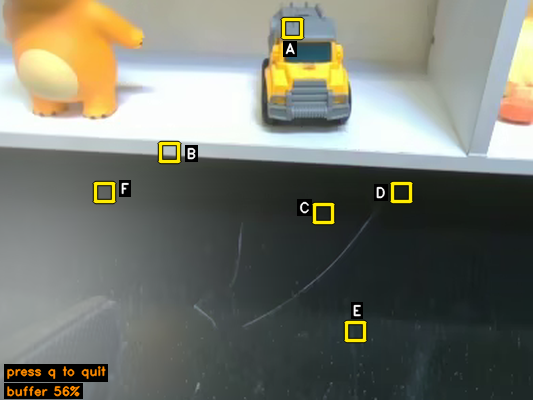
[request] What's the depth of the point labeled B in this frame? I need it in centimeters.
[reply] 31 cm
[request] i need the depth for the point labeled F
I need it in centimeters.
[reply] 42 cm
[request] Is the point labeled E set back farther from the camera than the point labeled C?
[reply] no
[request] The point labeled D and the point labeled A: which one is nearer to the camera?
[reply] the point labeled A
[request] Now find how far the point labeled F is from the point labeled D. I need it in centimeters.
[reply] 27 cm
